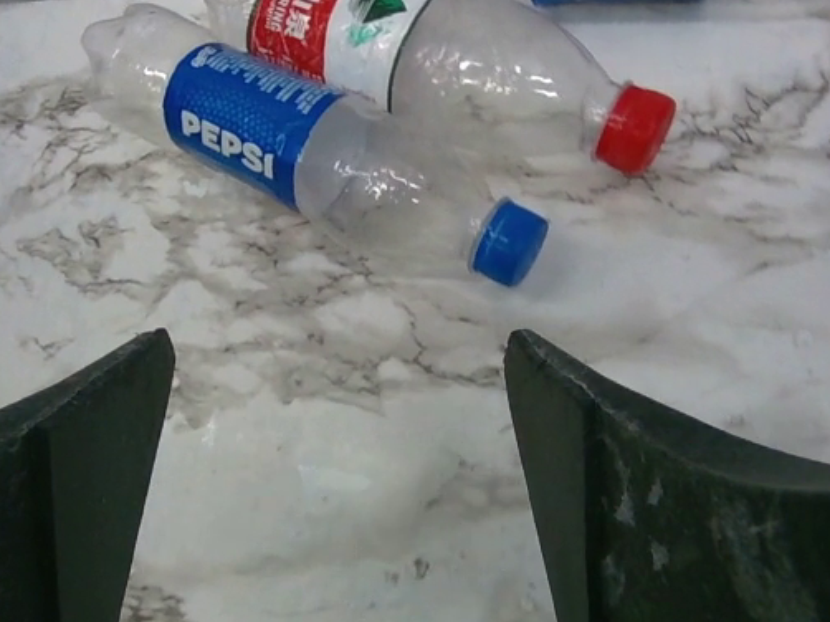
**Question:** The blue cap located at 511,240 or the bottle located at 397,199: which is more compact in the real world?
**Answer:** the blue cap

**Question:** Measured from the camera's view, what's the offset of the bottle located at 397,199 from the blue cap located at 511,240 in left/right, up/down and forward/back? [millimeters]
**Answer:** left: 40 mm / up: 17 mm / forward: 24 mm

